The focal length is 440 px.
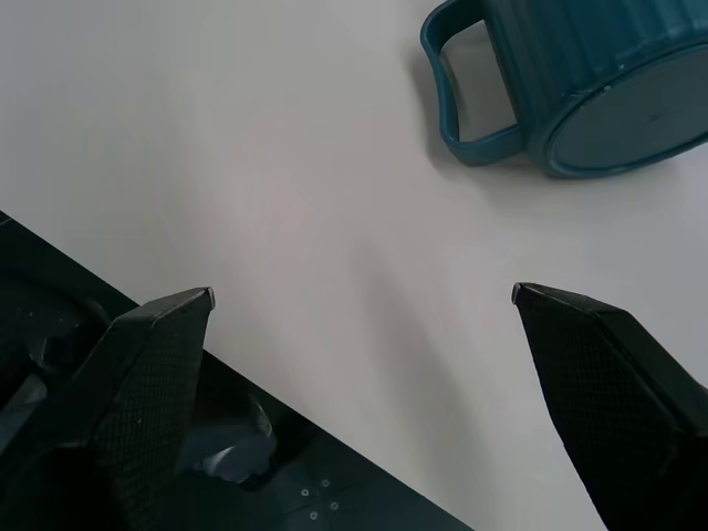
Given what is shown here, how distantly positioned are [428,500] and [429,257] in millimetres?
89

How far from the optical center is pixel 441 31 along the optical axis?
0.195 metres

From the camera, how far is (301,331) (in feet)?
0.567

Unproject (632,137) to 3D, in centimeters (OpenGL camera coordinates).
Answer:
(9.8, 4.4, -14.9)

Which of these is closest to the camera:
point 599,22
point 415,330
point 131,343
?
point 131,343

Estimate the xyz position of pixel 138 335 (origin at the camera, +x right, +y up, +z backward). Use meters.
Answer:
(-0.032, -0.011, -0.067)

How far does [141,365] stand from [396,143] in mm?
159

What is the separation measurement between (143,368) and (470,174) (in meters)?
0.157

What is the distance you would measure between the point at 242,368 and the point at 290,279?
1.59 inches

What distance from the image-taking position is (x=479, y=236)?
17.5cm

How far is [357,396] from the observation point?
0.161 meters

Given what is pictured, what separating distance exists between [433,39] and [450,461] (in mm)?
173

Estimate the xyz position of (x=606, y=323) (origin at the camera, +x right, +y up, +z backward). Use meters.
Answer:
(0.042, -0.009, -0.069)

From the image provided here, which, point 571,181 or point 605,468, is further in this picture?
point 571,181

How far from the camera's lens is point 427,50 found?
18.9 cm

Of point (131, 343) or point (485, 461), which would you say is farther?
point (485, 461)

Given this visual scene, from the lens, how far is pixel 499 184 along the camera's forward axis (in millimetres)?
182

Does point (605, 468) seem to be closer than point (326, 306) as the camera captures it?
Yes

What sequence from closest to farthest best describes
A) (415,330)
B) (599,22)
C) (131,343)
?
(131,343) → (599,22) → (415,330)

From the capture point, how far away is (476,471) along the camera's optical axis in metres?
0.144

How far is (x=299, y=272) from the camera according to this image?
0.182 m

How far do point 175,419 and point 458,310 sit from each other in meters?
0.116

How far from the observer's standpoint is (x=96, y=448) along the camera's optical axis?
52 millimetres
